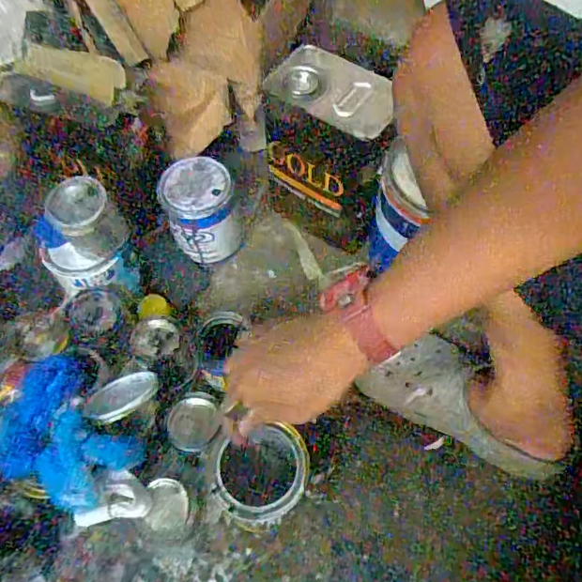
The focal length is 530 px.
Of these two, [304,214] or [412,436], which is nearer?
[412,436]

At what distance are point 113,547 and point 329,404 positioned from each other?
0.309 m

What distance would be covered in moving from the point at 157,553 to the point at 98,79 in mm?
601

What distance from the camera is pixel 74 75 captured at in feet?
2.215

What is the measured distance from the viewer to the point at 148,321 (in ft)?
2.282

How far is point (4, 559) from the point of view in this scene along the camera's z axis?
1.918ft

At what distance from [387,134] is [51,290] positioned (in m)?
0.473

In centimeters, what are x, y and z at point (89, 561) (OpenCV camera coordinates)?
(-23.4, 31.4, 61.1)

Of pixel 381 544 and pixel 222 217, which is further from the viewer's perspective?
pixel 222 217

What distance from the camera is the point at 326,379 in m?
0.684

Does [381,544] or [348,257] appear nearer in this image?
[381,544]

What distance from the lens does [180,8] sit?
65.5cm

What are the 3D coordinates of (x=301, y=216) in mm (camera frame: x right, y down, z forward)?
(16, -111, 781)

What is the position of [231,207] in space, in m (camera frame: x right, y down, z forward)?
(-0.082, -0.115, 0.729)

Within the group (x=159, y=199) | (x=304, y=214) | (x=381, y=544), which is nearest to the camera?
(x=381, y=544)

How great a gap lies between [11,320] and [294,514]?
43.2 cm

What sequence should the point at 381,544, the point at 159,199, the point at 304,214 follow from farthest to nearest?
1. the point at 304,214
2. the point at 159,199
3. the point at 381,544

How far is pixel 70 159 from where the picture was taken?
675mm

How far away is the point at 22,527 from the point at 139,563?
0.140 metres

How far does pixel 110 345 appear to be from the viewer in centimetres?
69.2

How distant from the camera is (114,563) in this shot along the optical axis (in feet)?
2.027

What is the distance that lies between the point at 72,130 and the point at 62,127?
14 millimetres

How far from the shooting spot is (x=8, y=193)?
0.669m
